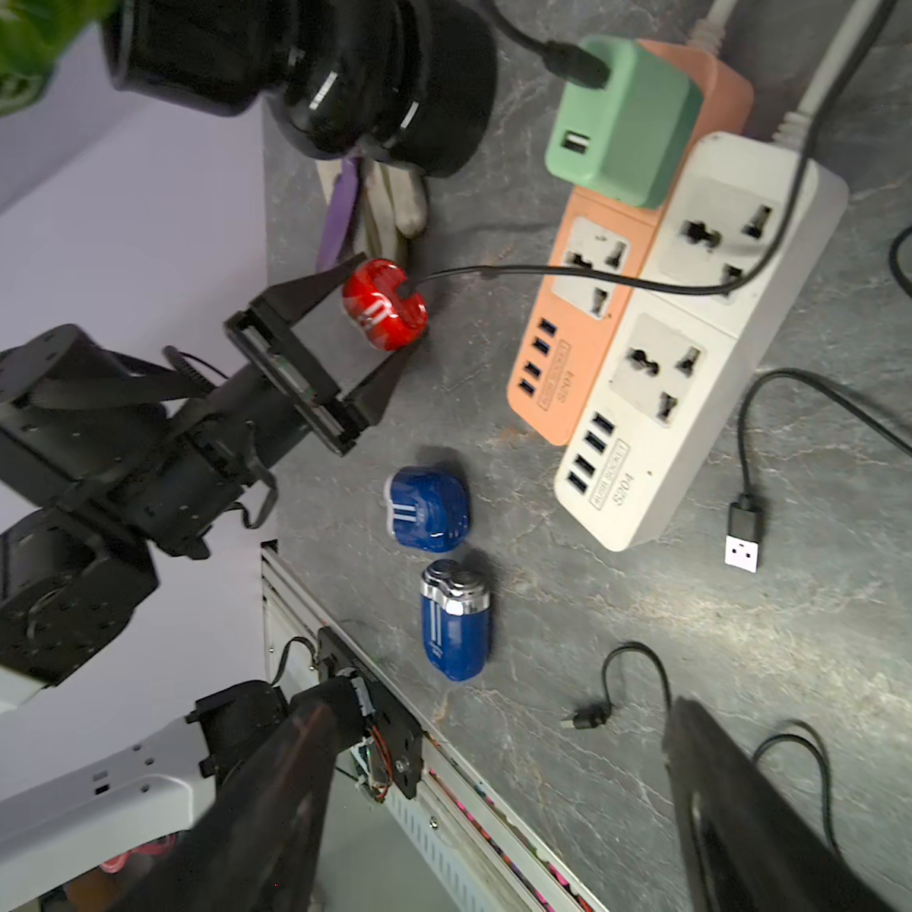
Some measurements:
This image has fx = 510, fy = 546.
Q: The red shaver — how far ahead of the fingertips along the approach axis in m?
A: About 0.273 metres.
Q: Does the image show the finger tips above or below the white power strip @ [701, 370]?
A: Below.
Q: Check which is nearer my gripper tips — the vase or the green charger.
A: The green charger.
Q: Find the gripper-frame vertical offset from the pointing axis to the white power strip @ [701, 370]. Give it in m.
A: Up 0.024 metres.
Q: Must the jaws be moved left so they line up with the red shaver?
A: Yes.
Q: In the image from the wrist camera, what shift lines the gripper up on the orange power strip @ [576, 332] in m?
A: Right 0.036 metres, up 0.025 metres.
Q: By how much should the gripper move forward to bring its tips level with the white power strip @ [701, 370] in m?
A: About 0.123 metres.
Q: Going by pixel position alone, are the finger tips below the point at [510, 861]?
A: No.
